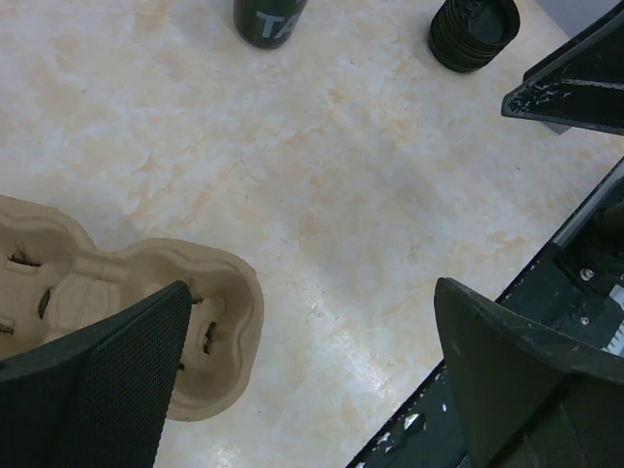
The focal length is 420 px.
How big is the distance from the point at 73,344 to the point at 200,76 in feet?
1.275

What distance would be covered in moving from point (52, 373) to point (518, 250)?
0.481 meters

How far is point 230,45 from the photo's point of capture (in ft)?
1.479

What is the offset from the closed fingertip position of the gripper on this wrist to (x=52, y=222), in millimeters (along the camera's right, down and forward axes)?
(-161, -26, 110)

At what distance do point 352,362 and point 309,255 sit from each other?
4.01 inches

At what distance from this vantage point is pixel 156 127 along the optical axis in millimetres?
392

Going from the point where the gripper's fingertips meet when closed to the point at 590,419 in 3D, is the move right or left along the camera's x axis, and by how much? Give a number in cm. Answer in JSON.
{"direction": "right", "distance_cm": 4.4}

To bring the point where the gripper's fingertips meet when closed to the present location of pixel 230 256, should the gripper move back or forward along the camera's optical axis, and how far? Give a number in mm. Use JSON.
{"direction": "forward", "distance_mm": 132}

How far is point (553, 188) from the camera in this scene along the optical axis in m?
0.517

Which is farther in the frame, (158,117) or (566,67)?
(158,117)

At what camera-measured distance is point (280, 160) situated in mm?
418

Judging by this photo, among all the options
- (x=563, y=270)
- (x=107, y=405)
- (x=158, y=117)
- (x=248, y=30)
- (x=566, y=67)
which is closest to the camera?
(x=107, y=405)

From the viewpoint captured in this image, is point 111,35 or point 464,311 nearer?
point 464,311

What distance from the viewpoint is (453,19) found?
1.610 feet

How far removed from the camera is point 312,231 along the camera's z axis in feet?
1.315

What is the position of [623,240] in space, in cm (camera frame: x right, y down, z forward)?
(35.2, 0.7, 47.1)

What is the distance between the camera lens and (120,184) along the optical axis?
1.191 ft

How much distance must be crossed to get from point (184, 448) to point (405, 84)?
44.2 cm

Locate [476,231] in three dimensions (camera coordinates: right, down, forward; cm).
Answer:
(17.9, -0.3, 45.8)

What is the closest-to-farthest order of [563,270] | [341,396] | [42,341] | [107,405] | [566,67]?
[107,405] → [566,67] → [42,341] → [341,396] → [563,270]

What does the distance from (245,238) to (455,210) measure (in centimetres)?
23.3

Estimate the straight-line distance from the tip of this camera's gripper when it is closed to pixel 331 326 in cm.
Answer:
23.4

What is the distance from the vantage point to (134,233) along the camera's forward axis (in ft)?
1.155

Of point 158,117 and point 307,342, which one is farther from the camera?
point 158,117

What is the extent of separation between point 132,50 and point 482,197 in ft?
1.319

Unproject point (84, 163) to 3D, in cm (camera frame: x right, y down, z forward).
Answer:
(-19.6, -6.1, 36.0)

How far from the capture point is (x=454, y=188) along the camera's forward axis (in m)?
0.471
